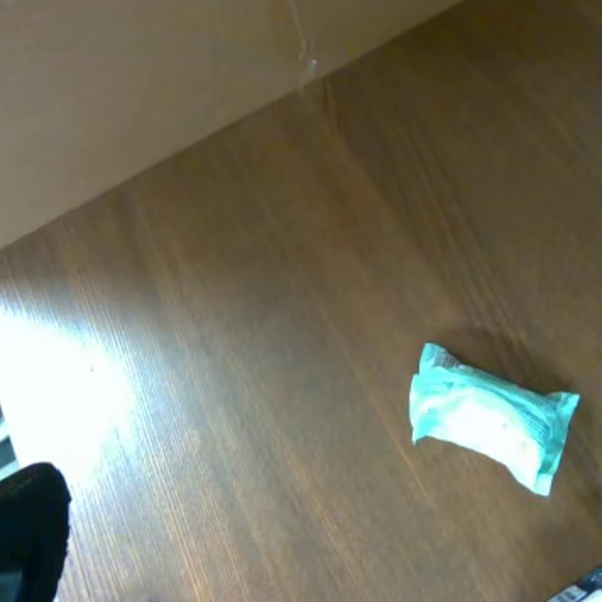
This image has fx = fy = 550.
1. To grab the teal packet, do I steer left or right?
right
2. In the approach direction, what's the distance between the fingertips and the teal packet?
roughly 24.6 centimetres
